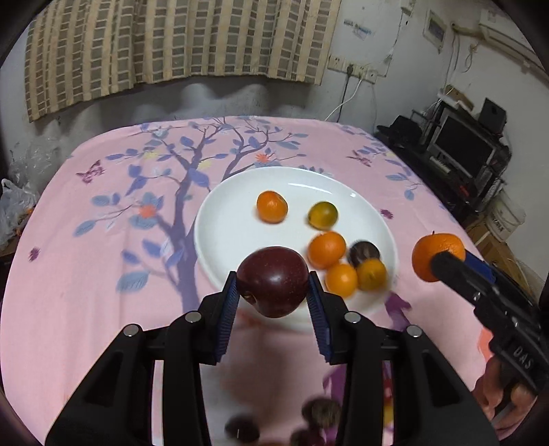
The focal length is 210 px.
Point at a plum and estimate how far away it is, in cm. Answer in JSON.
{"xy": [273, 281], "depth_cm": 9.7}
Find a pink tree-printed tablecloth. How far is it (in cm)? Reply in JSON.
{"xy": [103, 274], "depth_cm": 18.4}
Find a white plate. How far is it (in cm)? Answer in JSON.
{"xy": [223, 233], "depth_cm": 25.1}
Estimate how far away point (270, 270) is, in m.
0.099
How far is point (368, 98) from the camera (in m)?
0.982
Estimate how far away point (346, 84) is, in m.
0.900
